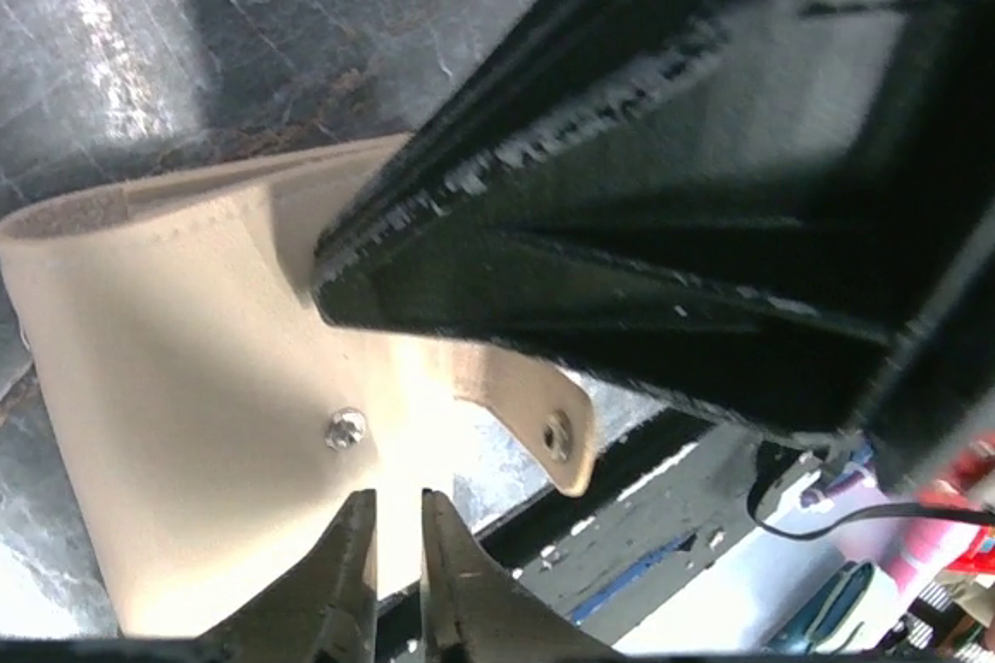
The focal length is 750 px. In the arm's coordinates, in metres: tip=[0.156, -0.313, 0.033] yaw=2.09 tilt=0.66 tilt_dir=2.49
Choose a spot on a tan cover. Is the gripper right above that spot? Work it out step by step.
Tan cover: pixel (200, 374)
Where the gripper would land: (372, 483)
Offset right in the image ≈ -0.032 m
Offset up in the image ≈ 0.039 m
Image right, in the arm's axes = (cos(yaw), sin(yaw)) = (cos(2.09), sin(2.09)) = (-0.496, 0.868)
Image up, in the arm's axes = (-sin(yaw), cos(yaw)) = (-0.868, -0.496)
Move = offset right × image right + offset up × image up = -0.032 × (-0.496, 0.868) + 0.039 × (-0.868, -0.496) = (-0.018, -0.047) m
New position = tip + move = (0.156, -0.313) + (-0.018, -0.047) = (0.138, -0.360) m
Distance to move = √((-0.018)² + (-0.047)²) = 0.050 m
Lined up (within 0.02 m)? 0.050 ≥ 0.02, so no
